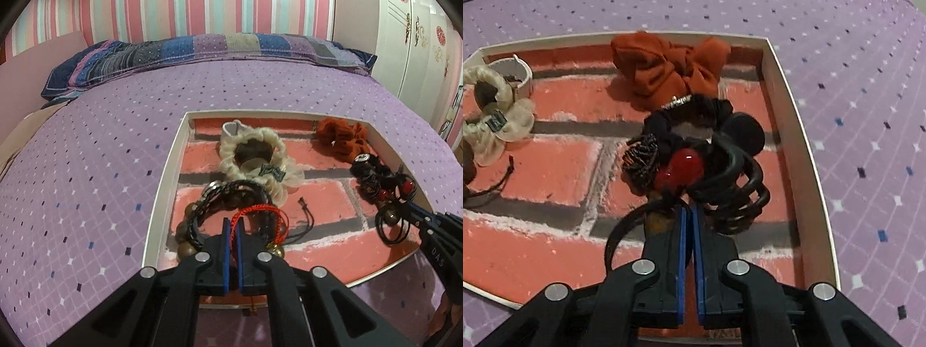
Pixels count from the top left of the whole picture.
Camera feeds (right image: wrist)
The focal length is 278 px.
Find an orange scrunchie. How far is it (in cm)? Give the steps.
Location: (667, 70)
Edge pixels: (616, 68), (719, 76)
Apparent span = sqrt((719 - 616)^2 + (76 - 68)^2) = 103 px
Actual span: about 8.3 cm
Depth = focal length * actual span / apparent span = 278 * 8.3 / 103 = 22.4 cm
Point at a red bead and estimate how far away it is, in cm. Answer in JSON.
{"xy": [681, 165], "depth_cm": 13.3}
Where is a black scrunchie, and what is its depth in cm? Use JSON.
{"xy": [699, 111], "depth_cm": 18.9}
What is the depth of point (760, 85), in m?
0.239
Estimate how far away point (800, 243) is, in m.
0.133
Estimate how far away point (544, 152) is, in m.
0.185
